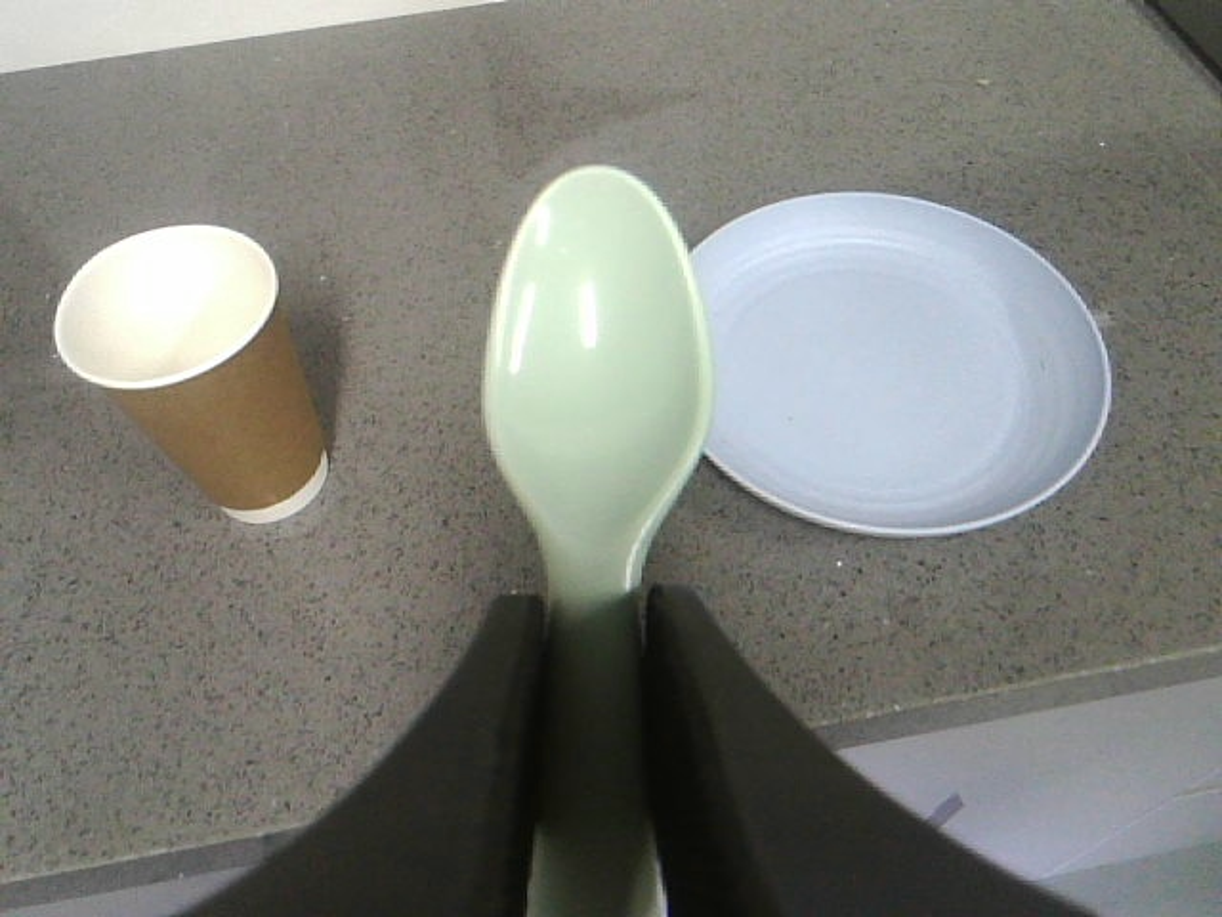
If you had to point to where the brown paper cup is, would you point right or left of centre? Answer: Left.
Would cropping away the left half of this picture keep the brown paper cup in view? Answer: No.
